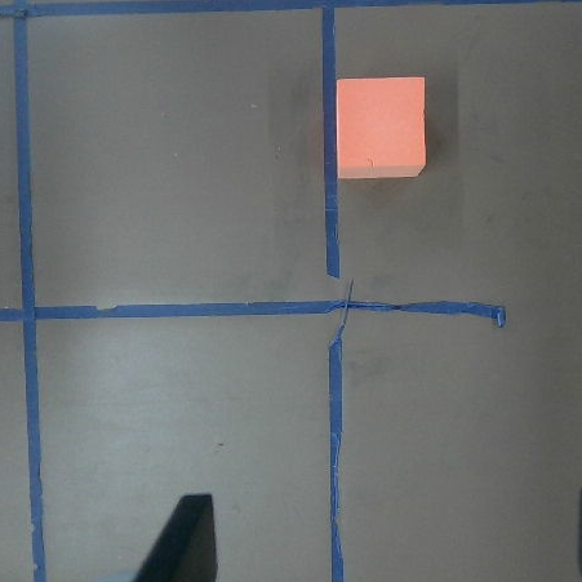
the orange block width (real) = 60 millimeters
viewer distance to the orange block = 414 millimeters
